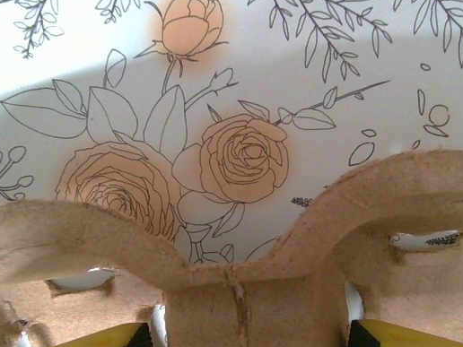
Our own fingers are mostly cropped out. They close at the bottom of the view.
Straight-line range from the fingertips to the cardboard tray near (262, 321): 1.7 centimetres.
